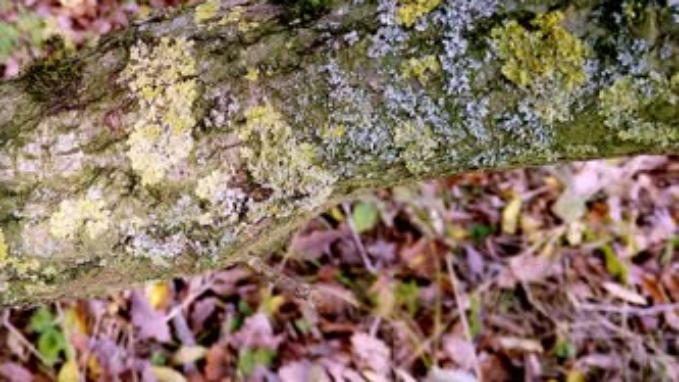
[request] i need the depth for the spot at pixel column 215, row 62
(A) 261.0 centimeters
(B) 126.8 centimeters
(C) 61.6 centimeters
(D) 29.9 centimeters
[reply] (C) 61.6 centimeters
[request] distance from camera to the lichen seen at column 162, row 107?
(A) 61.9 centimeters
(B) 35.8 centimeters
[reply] (A) 61.9 centimeters
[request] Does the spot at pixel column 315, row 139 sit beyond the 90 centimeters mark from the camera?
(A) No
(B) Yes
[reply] (A) No
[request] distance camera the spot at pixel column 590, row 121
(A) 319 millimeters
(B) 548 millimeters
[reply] (B) 548 millimeters
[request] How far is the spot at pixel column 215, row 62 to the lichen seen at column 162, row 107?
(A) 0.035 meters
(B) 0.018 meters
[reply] (A) 0.035 meters
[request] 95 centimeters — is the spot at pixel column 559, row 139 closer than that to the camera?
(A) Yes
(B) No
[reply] (A) Yes
